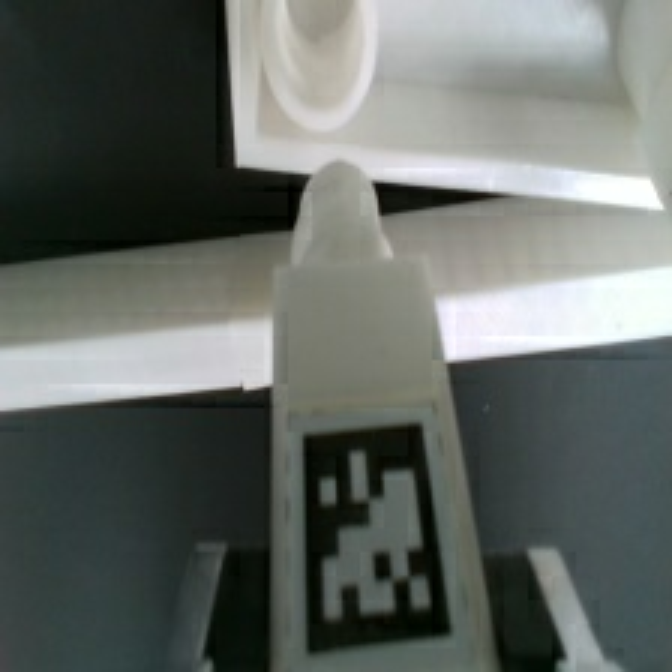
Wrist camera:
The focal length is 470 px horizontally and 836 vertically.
For this photo, is the point @ (310, 55) or the surface at (22, 289) closer to the camera? Pretty sure it's the point @ (310, 55).
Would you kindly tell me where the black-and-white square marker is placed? The marker is on the flat face of the pale, elongated part with the rounded tip.
Tell me how far into the scene the surface at (274, 157) sits, measured from the camera. Answer in mm. The camera is 150 mm from the surface at (274, 157).
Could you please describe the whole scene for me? A pale, elongated part with a rounded tip and a black-and-white square marker on it points toward a white structure with a raised round-edged feature in its corner. A long white bar runs across the view behind the part, over a dark surface. Dark pieces with light edges are visible on either side of the part at the bottom.
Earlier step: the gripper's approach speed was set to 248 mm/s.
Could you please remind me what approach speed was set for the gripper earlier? The approach speed was set to 248 mm/s.
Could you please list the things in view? In view are a pale part with a rounded tip and a square marker, a long white bar, a white structure with a rounded feature, dark gripper-like pieces and a dark surface.
what depth is the surface at (76, 427) at
Answer in mm. 253 mm or so.
